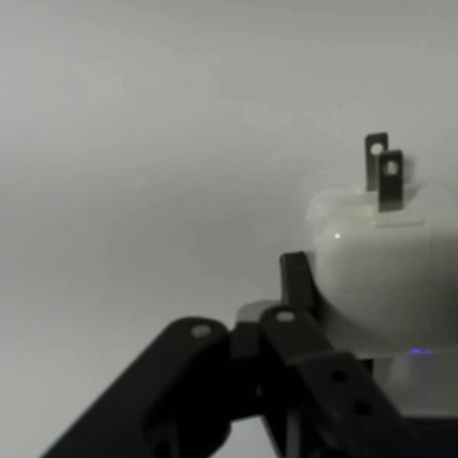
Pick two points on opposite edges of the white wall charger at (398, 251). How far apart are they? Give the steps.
Actual span ≈ 5.6 cm
Opposite edges: (391, 150), (406, 352)
Apparent span = √((406 - 391)² + (352 - 150)²) = 203 px
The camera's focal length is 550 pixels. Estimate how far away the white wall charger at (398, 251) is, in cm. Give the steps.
Depth = focal length × actual span / apparent span = 550 × 5.6 / 203 = 15.2 cm
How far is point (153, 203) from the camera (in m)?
0.179
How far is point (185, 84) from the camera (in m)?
0.172
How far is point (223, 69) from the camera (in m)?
0.171
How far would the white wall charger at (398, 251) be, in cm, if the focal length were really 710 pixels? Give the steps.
Depth = focal length × actual span / apparent span = 710 × 5.6 / 203 = 19.6 cm
